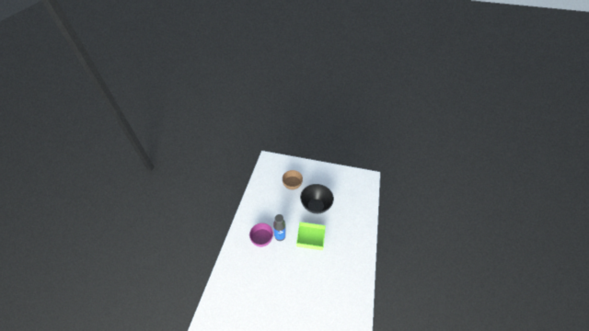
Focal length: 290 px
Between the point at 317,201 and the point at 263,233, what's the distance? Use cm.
26.2 centimeters.
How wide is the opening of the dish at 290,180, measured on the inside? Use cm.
8.7 centimeters.
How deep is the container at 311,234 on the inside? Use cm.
2.6 centimeters.
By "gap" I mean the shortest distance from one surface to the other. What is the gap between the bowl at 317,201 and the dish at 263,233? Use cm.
14.8 centimeters.
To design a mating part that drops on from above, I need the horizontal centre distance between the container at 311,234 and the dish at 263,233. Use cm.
18.6 centimeters.
